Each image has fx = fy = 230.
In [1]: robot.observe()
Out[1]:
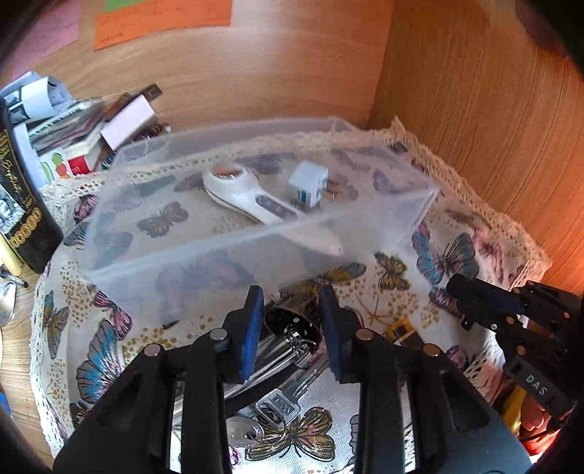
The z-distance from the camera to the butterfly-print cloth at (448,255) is 20.8 cm.
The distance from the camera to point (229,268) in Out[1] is 11.7 cm.
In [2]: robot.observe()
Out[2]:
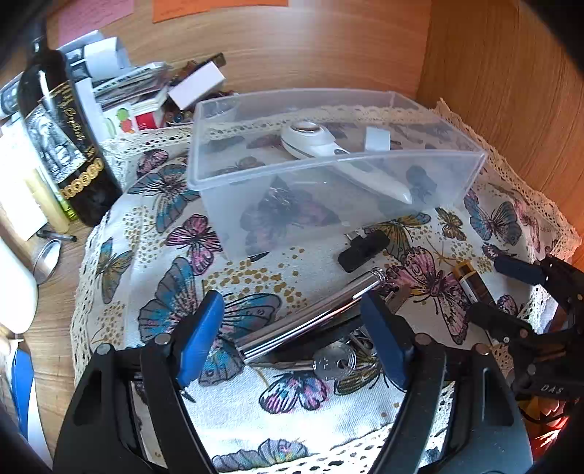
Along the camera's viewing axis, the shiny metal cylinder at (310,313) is 12.6 cm out.
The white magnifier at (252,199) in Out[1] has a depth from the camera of 19.8 cm.
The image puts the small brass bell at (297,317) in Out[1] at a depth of 11.9 cm.
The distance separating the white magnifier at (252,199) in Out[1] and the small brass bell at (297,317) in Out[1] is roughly 11.8 cm.
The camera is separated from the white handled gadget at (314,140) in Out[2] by 21.0 cm.
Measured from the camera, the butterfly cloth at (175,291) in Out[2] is 13.7 cm away.
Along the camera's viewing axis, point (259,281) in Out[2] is 14.6 cm out.
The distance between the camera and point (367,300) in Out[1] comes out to 16.7 cm.
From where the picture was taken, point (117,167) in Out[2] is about 21.2 cm away.
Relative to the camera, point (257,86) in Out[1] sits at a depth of 30.6 cm.
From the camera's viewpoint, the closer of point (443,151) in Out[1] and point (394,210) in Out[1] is point (394,210) in Out[1].
